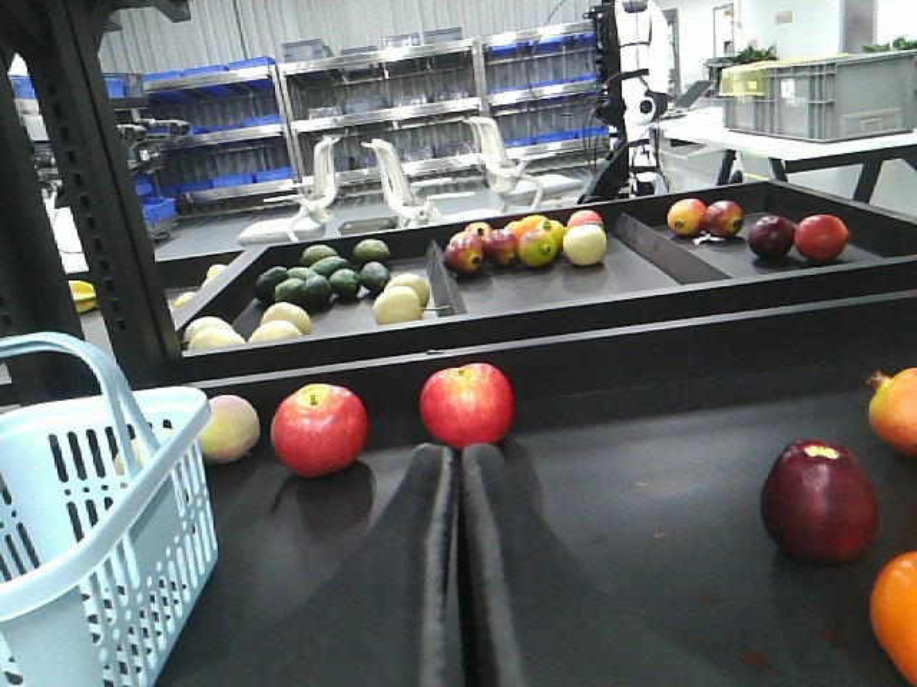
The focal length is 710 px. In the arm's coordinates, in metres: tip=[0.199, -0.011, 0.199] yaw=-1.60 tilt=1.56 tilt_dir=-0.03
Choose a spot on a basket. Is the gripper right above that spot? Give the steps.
Basket: at (109, 551)
Going straight down, the gripper lands: below the image
Gap right in the image ≈ -0.214 m
Gap up in the image ≈ 0.231 m
Image right, in the arm's axes = (cos(yaw), sin(yaw)) = (cos(-1.60), sin(-1.60)) = (-0.029, -1.000)
Image up, in the arm's axes = (-sin(yaw), cos(yaw)) = (1.000, -0.029)
Move = gap right × image right + gap up × image up = -0.214 × (-0.029, -1.000) + 0.231 × (1.000, -0.029) = (0.237, 0.207) m
Target = tip + move = (0.199, -0.011) + (0.237, 0.207) = (0.436, 0.196) m
Distance to move = √(0.237² + 0.207²) = 0.315 m
Lined up (within 0.02 m)? 0.315 ≥ 0.02, so no
